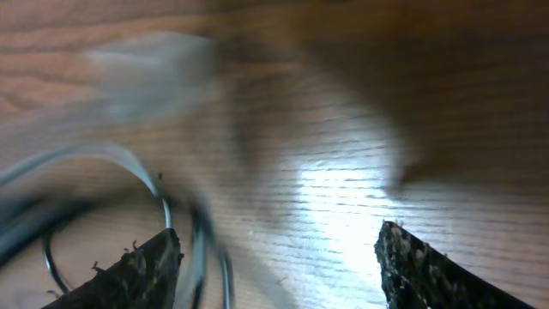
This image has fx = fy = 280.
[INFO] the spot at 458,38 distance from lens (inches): 3
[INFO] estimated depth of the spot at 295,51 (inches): 4
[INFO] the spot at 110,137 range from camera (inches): 6
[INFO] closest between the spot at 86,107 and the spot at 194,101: spot at 194,101
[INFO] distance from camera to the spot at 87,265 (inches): 9
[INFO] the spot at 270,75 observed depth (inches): 4
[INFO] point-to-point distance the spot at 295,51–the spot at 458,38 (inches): 2
